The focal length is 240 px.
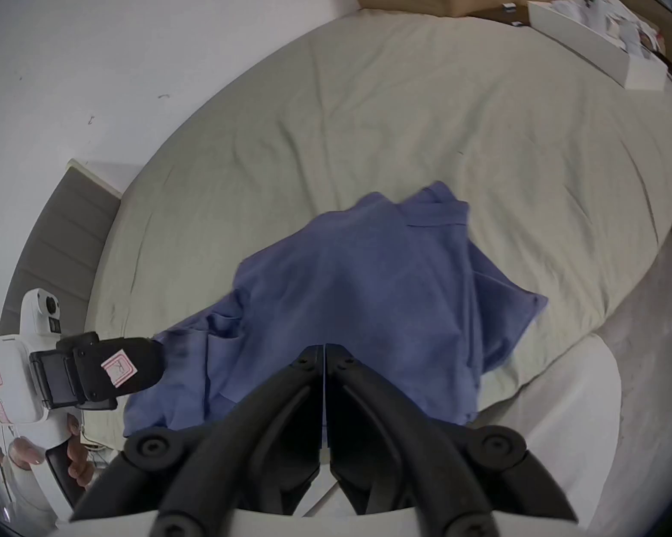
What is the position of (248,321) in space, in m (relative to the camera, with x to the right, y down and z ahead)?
(-0.080, 0.050, 0.214)

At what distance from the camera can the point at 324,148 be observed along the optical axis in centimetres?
28.1

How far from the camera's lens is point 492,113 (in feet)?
0.65

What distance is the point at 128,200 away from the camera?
0.76 m

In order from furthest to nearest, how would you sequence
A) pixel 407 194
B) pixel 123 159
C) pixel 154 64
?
pixel 123 159
pixel 154 64
pixel 407 194

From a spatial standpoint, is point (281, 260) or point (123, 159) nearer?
point (281, 260)

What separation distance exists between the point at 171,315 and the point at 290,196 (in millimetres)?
239

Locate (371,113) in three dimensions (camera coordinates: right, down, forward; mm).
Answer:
(49, -202, 274)

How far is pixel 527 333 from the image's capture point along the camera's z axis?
5.22 inches

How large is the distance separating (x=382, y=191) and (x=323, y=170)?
0.269ft

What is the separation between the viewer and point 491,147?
18.7cm

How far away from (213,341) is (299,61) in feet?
2.24

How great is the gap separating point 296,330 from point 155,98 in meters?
1.17

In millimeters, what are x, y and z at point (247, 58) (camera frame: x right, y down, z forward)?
(-355, -856, 698)

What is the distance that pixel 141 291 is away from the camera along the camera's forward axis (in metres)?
0.37

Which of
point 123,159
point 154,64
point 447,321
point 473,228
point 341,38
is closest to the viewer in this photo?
point 447,321

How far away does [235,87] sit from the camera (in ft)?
2.15

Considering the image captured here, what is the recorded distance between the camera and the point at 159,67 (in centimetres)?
57.2

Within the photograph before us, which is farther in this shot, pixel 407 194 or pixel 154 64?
pixel 154 64

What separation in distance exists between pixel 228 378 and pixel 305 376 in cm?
15.0

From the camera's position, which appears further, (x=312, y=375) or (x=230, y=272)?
(x=230, y=272)

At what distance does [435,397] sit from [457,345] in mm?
39

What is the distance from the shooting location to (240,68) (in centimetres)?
72.6
